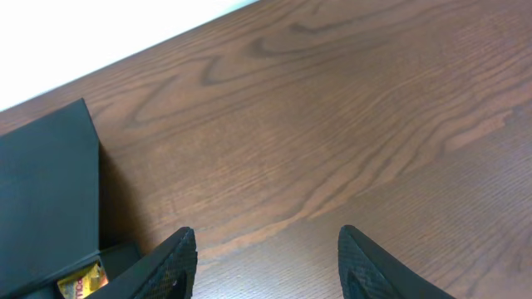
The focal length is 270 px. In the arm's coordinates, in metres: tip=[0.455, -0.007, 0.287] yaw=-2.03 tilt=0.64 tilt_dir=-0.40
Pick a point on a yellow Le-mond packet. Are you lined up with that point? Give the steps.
Yellow Le-mond packet: pixel (81, 283)
Going straight down, the gripper lands at: (273, 217)
Gap right in the picture ≈ -0.249 m
Gap up in the picture ≈ -0.085 m
Picture right, in the arm's axes = (cos(yaw), sin(yaw)) = (cos(-2.03), sin(-2.03)) = (-0.443, -0.896)
Picture up, in the arm's axes = (-sin(yaw), cos(yaw)) = (0.896, -0.443)
Move = gap right * picture right + gap up * picture up = -0.249 * (-0.443, -0.896) + (-0.085) * (0.896, -0.443) = (0.034, 0.261) m
Goal = tip + move = (0.455, -0.007) + (0.034, 0.261) = (0.489, 0.254) m
Length of the move = sqrt(0.034^2 + 0.261^2) = 0.263 m
Lined up (within 0.02 m)? 0.263 >= 0.02, so no
